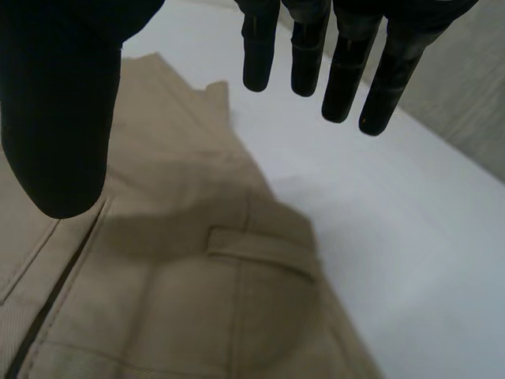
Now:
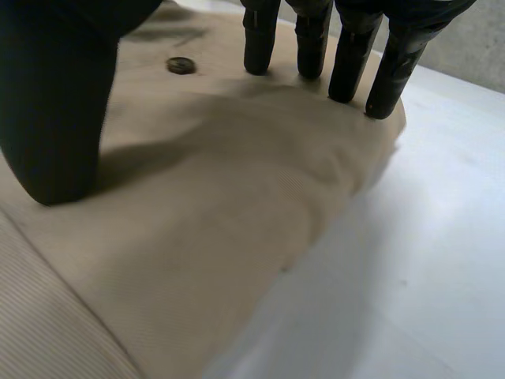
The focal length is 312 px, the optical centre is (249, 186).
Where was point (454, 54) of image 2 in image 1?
[495, 152]
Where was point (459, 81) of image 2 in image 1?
[492, 185]
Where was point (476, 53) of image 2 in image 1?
out of view
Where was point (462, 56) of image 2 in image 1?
[503, 158]
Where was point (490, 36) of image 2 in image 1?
out of view
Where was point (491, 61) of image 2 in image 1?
out of view
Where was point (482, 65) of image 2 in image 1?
out of view
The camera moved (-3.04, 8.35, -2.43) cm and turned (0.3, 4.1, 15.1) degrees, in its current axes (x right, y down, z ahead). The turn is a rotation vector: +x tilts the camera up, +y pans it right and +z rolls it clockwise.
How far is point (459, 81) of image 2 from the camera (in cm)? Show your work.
Same point in image 1: (492, 185)
Lens distortion: small
With the camera's turn undone = (492, 185) rotated by (-0.3, -4.1, -15.1) degrees = (450, 129)
Disparity in y = 129 − 81 = 48 px
Pixels from centre = 129 − 186 = -57 px
Depth = (focal length × move down − pixels from centre × move ahead) ÷ disparity = (312 × 8.35 − (-57) × (-2.43)) ÷ 48 = (2605.2 − 138.51) ÷ 48 = 2466.69 ÷ 48 = 51.4 cm
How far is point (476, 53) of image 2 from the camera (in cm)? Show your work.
Same point in image 1: out of view, so can't triangulate
Estimated depth ≈ 50.0 cm
